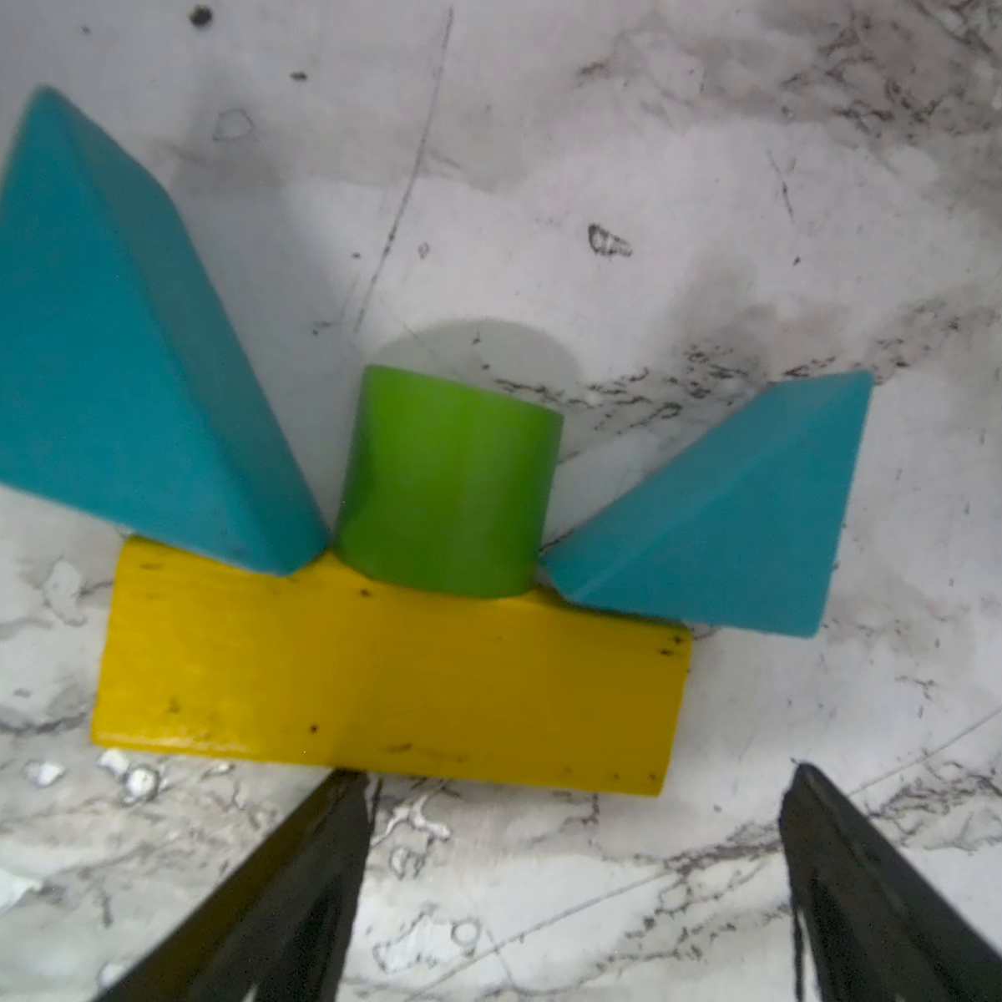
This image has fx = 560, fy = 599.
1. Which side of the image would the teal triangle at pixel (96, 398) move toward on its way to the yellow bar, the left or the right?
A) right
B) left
A) right
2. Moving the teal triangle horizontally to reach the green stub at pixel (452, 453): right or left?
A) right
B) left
A) right
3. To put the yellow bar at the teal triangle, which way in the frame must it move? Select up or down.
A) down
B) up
B) up
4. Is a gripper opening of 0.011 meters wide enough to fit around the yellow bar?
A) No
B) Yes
A) No
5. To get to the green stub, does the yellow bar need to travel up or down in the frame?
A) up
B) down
A) up
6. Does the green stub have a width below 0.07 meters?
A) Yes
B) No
A) Yes
